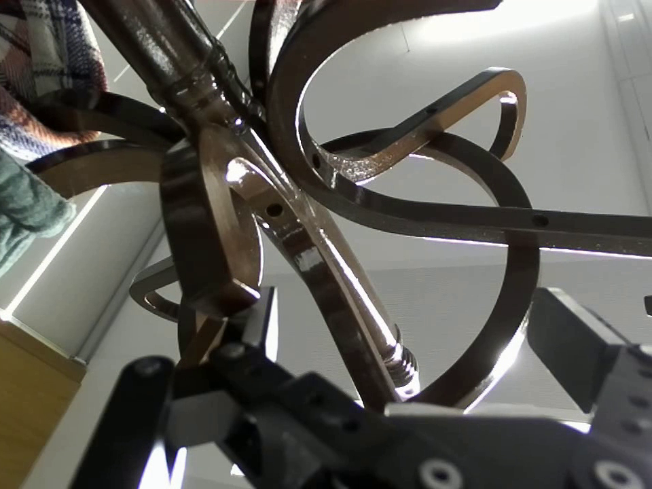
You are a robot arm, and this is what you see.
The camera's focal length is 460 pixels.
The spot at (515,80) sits 0.42 meters from the camera.
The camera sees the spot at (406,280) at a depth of 1.31 meters.
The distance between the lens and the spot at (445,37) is 3.10 meters.
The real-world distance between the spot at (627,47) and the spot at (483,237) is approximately 2.62 meters.
